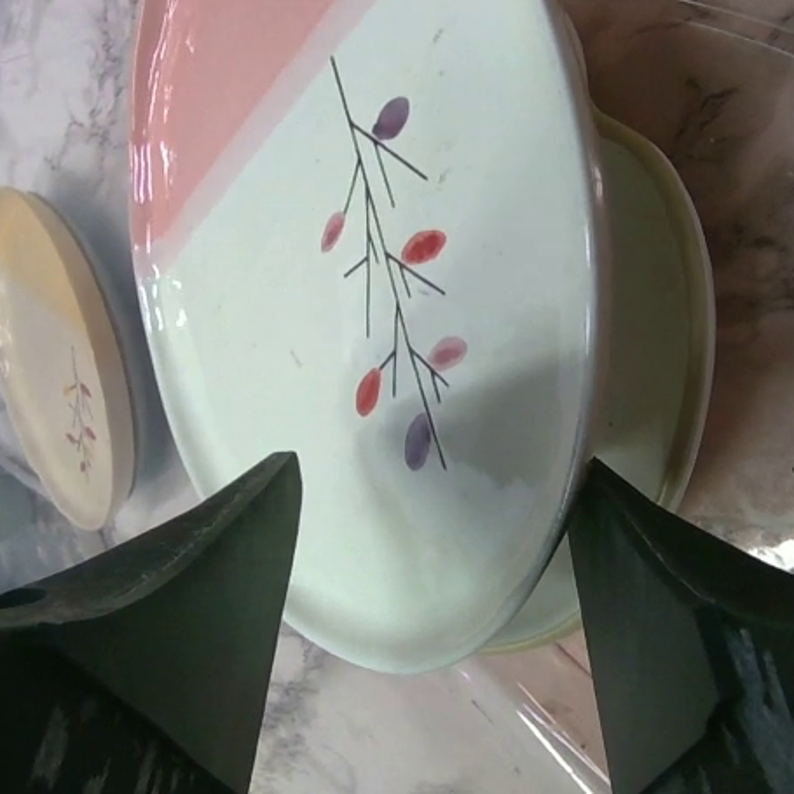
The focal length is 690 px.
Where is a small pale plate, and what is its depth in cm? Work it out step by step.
Position in the image: (47, 323)
Endpoints: (16, 191), (100, 526)
Size in pixels = sqrt((100 - 16)**2 + (526 - 191)**2) = 345 px
Real size ~ 19.5 cm
Depth = focal length * real size / size in pixels = 690 * 19.5 / 345 = 39.0 cm
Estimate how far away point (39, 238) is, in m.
0.364
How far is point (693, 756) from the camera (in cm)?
7.1
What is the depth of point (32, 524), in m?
0.624
